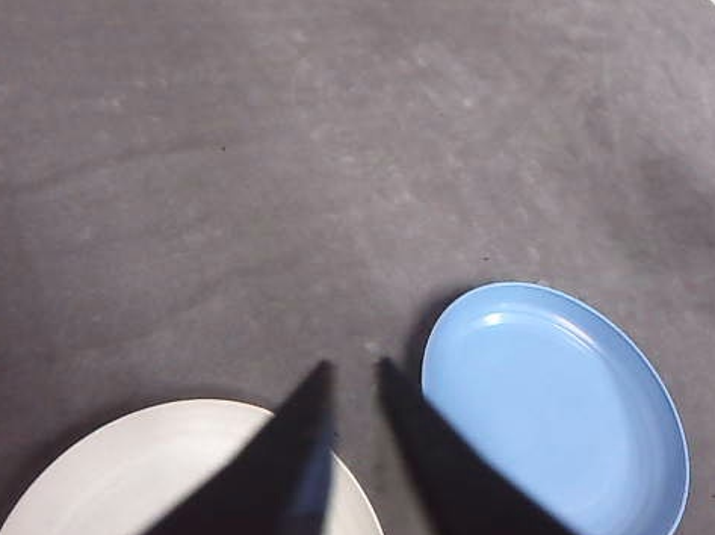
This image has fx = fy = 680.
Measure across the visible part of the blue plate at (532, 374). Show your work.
Real size ≈ 19.9 cm
Edges: (447, 311), (685, 501)
Size in pixels = √((685 − 447)² + (501 − 311)²) = 305 px
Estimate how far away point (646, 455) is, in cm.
48.6
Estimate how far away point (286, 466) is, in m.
0.085
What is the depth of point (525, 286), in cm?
52.5
